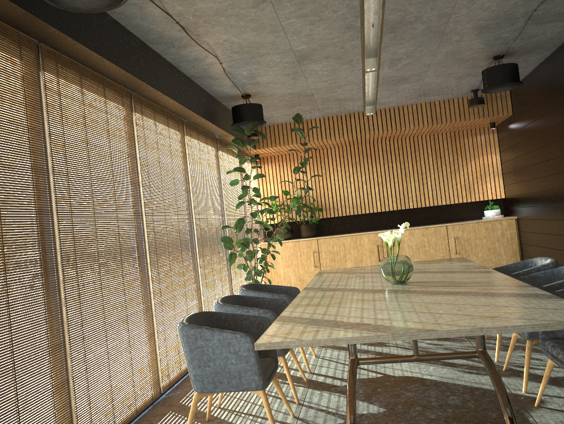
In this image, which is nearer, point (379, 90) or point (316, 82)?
point (316, 82)

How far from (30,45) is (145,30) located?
133 centimetres

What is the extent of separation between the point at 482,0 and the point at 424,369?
3.61m

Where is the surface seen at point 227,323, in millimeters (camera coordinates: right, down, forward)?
(-455, 922, 4176)

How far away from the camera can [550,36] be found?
6.14 metres

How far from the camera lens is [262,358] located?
4094 mm

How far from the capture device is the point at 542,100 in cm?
737

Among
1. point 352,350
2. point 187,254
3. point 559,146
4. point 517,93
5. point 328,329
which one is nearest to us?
point 328,329

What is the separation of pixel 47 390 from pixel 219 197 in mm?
4694

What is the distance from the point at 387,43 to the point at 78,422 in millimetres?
4833

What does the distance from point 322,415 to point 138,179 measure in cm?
279

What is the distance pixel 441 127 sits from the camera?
9298 mm

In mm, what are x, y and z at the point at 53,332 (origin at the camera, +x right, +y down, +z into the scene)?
(-1562, 819, 3424)

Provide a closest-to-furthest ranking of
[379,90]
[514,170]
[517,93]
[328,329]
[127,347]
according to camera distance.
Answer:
1. [328,329]
2. [127,347]
3. [379,90]
4. [517,93]
5. [514,170]

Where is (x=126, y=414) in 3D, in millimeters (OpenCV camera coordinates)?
(-1319, 1719, 4266)

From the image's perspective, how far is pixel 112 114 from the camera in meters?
4.62

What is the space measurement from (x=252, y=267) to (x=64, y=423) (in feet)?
17.3

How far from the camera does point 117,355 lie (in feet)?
13.9

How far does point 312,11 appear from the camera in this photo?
465cm

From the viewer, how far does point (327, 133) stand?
9367mm

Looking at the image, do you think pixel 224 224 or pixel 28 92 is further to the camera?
pixel 224 224

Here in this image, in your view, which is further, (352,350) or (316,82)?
(316,82)

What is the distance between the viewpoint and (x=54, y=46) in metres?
3.73
